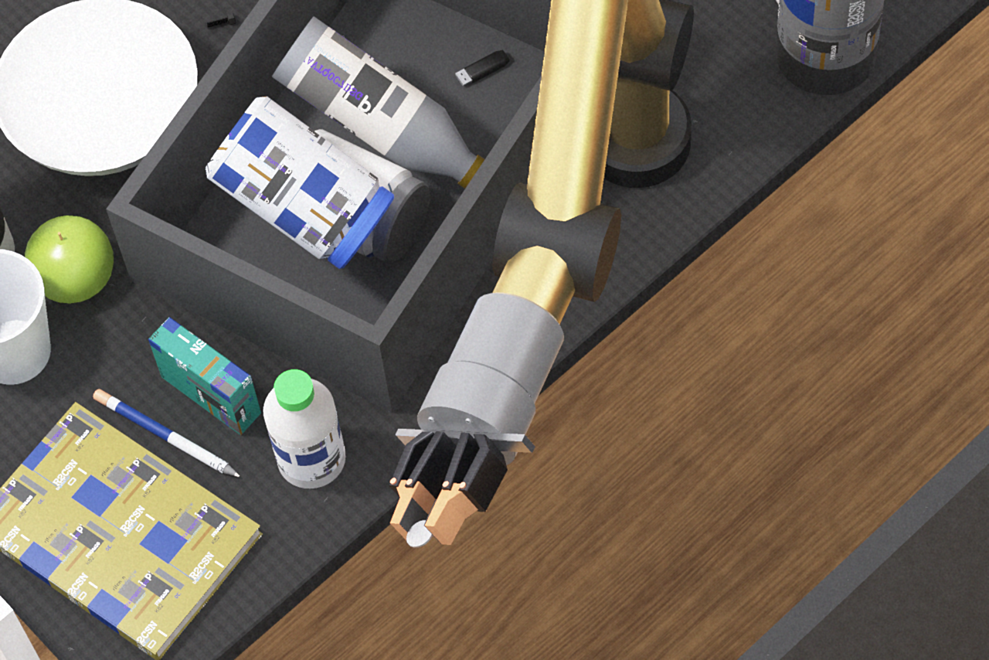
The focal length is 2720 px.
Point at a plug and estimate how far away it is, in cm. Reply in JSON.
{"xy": [483, 67], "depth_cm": 237.3}
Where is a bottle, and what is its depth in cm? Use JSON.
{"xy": [304, 430], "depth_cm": 212.3}
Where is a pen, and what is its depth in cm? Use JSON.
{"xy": [164, 433], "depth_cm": 222.5}
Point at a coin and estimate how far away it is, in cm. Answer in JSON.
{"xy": [418, 535], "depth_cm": 187.8}
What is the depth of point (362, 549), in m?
2.949
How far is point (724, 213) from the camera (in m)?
2.307
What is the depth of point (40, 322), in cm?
220.2
